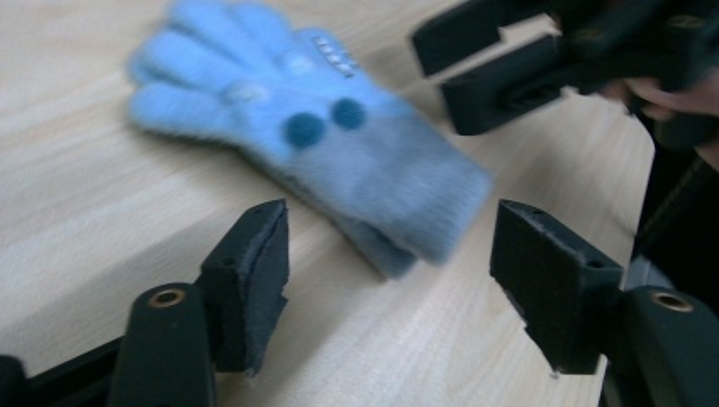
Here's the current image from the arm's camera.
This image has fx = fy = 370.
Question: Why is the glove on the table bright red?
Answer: It's blue and grey, not red.

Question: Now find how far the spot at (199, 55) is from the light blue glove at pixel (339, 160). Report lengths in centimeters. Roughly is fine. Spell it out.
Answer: Six centimetres.

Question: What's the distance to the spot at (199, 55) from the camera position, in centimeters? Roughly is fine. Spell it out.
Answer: Thirteen centimetres.

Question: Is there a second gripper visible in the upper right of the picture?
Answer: Yes, another black gripper reaches in from the upper right.

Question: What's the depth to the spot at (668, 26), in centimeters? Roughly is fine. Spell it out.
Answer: Ten centimetres.

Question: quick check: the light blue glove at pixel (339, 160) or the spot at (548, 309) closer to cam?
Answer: The spot at (548, 309).

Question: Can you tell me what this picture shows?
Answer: Fuzzy knitwear with fingers and pom-pom-like dots lies on a pale wood-grain surface, with black gripper jaws around it and part of a person's hand at the right edge.

